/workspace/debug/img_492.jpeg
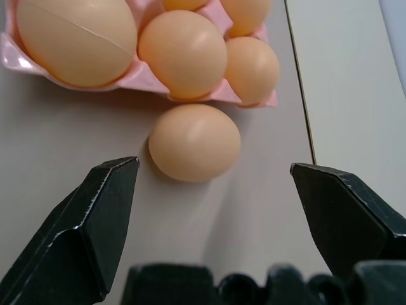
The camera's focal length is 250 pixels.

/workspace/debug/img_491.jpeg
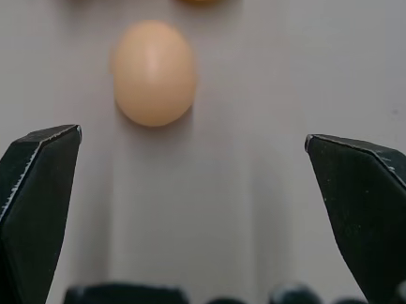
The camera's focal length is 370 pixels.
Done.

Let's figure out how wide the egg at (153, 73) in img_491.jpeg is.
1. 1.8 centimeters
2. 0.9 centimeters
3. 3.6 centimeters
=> 3
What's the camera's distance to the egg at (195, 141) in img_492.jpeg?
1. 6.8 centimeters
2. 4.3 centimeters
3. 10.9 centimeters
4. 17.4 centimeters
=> 3
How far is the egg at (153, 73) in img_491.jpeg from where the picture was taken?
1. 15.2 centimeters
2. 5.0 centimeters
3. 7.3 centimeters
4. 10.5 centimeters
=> 1
